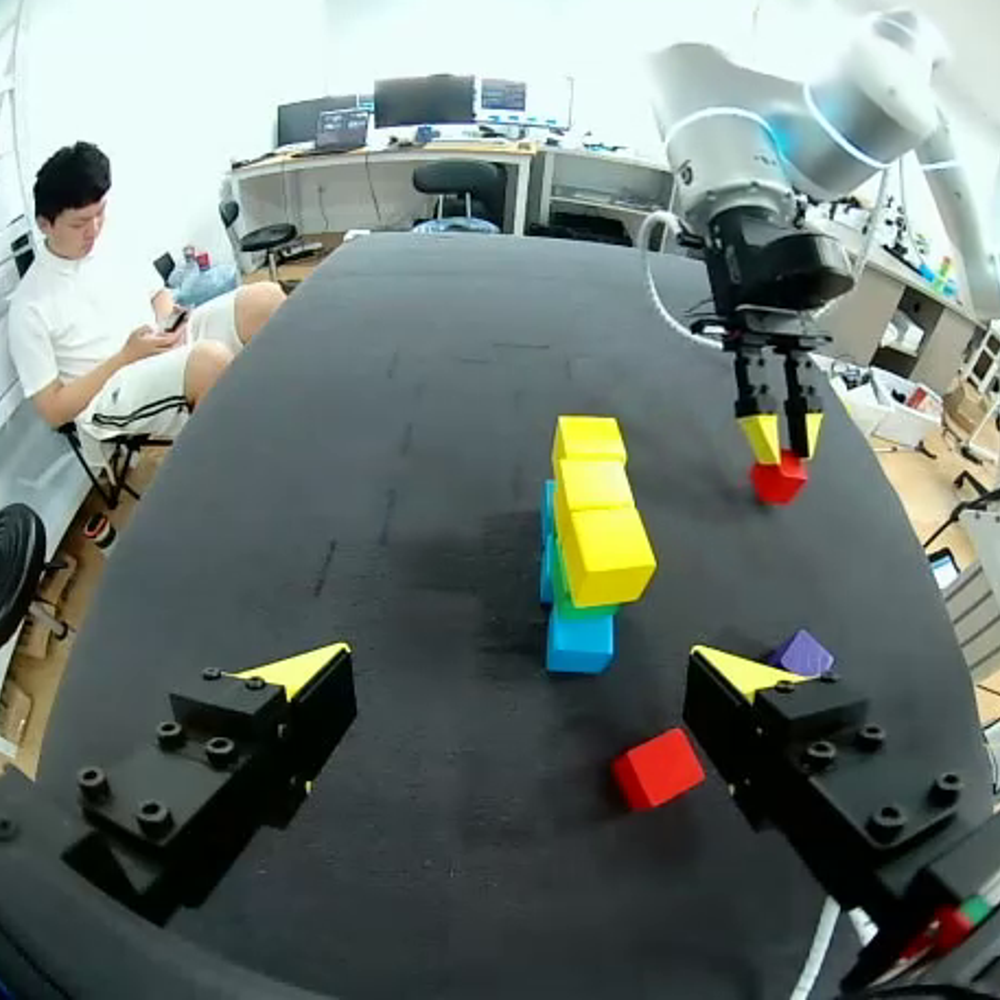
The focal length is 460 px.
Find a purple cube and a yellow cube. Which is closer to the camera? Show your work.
Purple cube: at (799, 655), depth ≈ 21.1 cm
Yellow cube: at (607, 550), depth ≈ 18.2 cm
Compare the depths: 18.2 < 21.1
Closer to the camera: yellow cube
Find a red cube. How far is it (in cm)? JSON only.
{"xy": [655, 771], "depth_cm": 17.2}
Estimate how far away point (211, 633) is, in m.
0.222
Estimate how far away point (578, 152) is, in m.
1.970
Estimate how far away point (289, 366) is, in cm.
40.2
